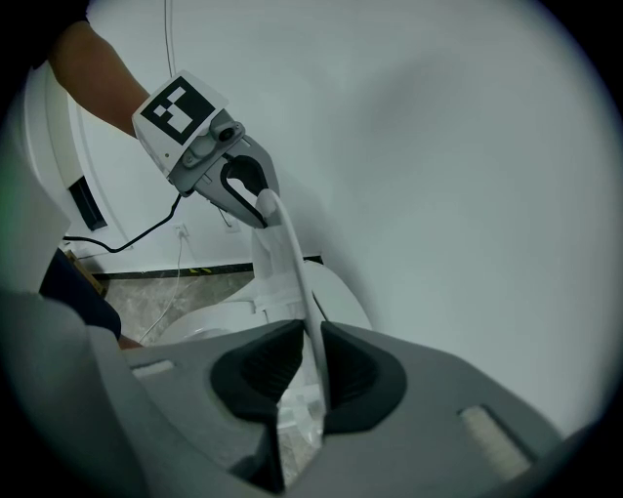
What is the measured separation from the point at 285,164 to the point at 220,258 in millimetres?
773

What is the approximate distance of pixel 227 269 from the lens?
1010 millimetres

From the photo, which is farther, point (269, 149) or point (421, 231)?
point (269, 149)

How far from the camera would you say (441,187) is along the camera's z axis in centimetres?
24.2

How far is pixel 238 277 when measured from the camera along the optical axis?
3.367ft

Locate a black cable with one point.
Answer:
(145, 232)

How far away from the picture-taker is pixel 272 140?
57.6 centimetres

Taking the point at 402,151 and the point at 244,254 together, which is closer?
the point at 402,151

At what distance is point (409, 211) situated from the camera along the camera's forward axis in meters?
0.342

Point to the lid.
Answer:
[278,263]

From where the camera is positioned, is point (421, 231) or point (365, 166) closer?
point (421, 231)

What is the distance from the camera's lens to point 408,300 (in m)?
0.359

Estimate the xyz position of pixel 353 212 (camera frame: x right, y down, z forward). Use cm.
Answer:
(18.4, -15.9, 61.6)

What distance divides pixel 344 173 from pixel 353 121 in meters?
0.237

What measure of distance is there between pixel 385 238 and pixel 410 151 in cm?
26.6

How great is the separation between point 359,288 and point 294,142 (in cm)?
73.8

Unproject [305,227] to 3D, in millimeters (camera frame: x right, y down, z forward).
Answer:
(-41, -143, 947)

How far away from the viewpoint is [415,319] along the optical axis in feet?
1.081

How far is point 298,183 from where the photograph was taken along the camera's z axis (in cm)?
74.2
